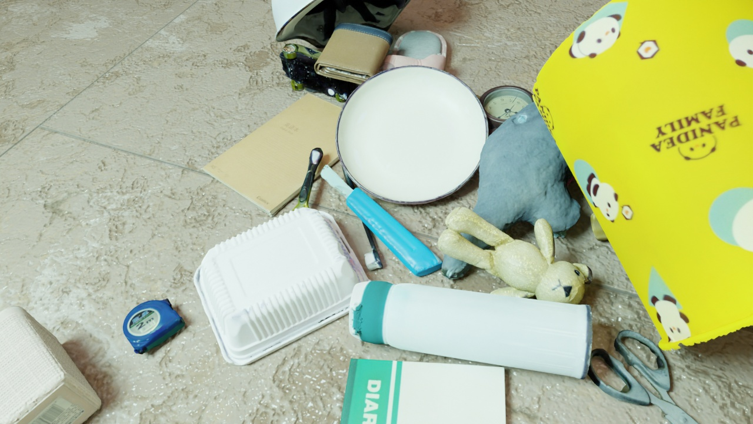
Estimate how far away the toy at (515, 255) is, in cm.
53.9
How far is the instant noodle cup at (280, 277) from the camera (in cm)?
58.0
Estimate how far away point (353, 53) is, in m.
0.759
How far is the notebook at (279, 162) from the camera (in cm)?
76.7
